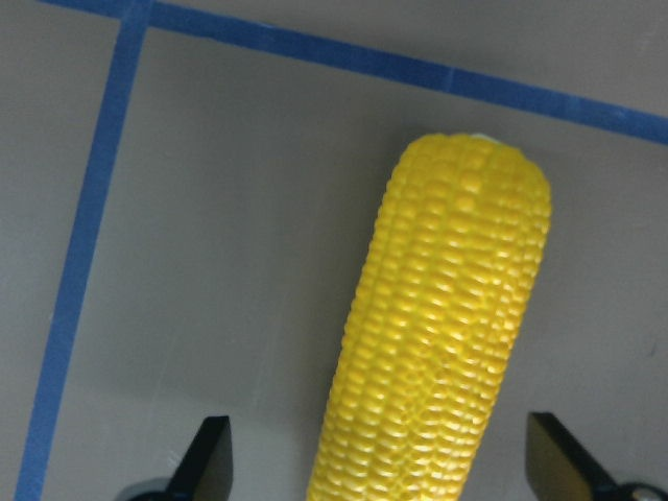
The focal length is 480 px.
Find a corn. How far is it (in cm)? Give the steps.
Position in the image: (451, 268)
Edge pixels: (352, 306), (509, 351)
Apparent span = sqrt((509 - 352)^2 + (351 - 306)^2) = 163 px
Physical span ≈ 4.8 cm
Distance from the camera = focal length * physical span / apparent span = 480 * 4.8 / 163 = 14.1 cm
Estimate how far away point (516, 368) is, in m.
0.176
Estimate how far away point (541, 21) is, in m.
0.175
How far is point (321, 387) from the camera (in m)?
0.176
